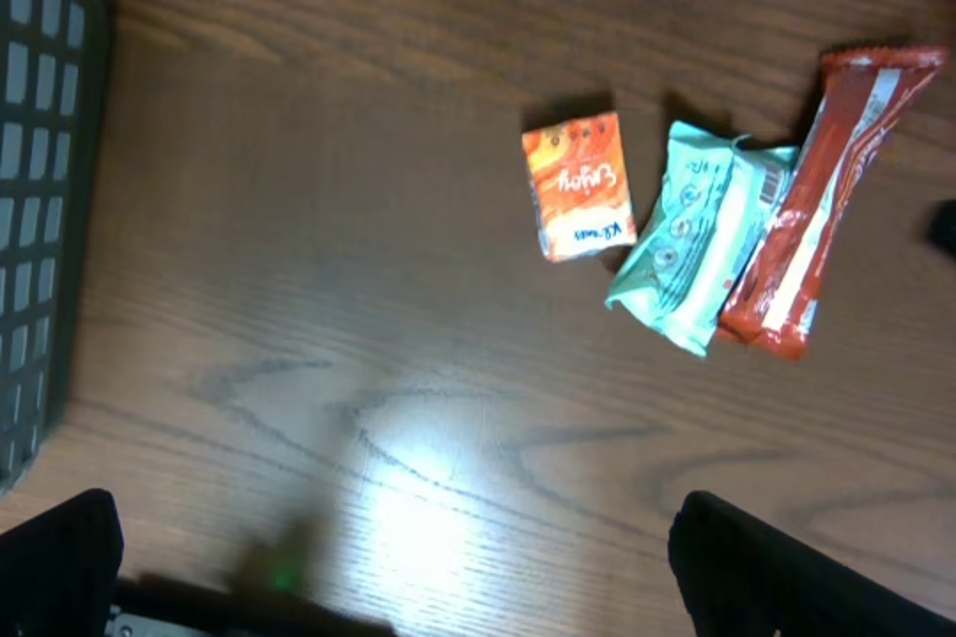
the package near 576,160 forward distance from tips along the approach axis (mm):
250
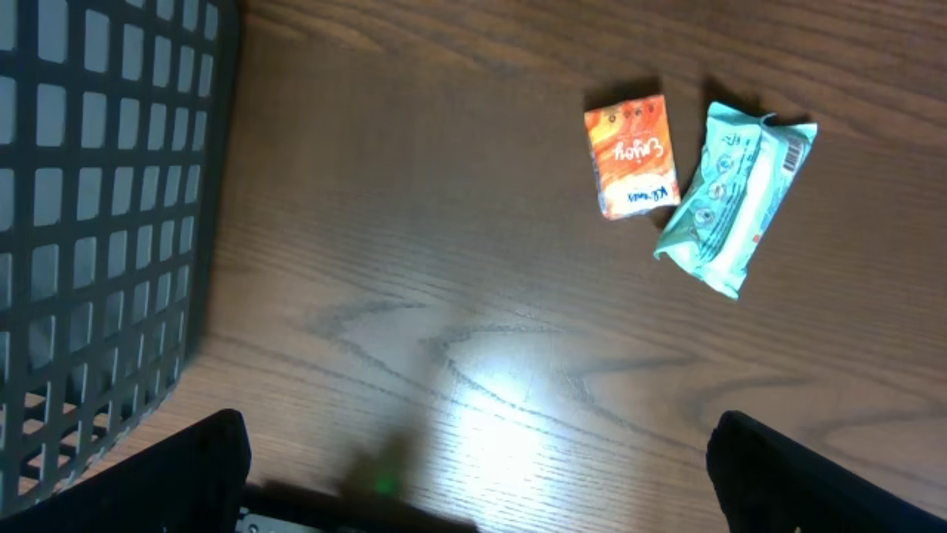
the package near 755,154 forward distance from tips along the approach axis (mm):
251
